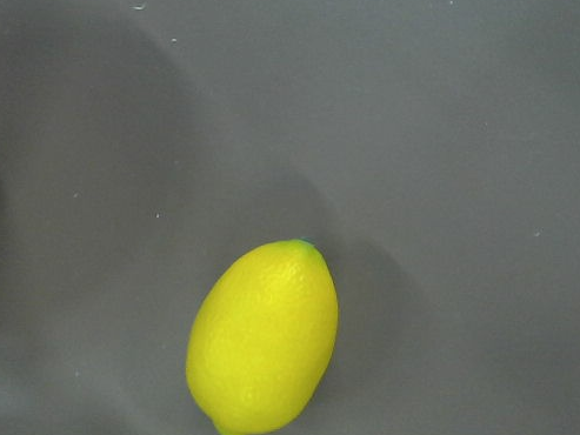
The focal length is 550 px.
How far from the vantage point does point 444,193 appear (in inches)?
11.11

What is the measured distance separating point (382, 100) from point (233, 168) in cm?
8.8

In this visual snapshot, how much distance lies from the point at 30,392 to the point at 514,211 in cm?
26.6

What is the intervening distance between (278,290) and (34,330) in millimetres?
146

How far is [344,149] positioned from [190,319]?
120 millimetres

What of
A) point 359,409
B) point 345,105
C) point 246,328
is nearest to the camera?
point 246,328

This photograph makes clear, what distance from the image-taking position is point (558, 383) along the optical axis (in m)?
0.265

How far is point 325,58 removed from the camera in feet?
0.976

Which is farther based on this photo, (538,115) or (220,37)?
(220,37)

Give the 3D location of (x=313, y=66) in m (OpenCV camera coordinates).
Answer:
(0.013, -0.083, 0.297)

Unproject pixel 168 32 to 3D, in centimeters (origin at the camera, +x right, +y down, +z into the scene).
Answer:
(-6.9, -10.5, 30.7)

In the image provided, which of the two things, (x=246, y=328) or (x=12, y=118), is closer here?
(x=246, y=328)

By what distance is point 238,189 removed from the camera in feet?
0.957

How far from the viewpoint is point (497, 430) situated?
265 millimetres

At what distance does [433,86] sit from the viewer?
11.42 inches

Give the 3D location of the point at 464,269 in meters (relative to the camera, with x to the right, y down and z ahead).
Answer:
(0.088, 0.026, 0.276)

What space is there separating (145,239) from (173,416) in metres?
0.092

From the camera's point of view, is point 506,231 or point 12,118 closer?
point 506,231

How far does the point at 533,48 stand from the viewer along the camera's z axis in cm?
28.8

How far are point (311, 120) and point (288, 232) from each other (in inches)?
2.43

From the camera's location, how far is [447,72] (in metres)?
0.291

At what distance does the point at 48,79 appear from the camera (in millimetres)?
310

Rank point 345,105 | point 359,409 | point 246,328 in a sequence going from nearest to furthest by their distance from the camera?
point 246,328 < point 359,409 < point 345,105
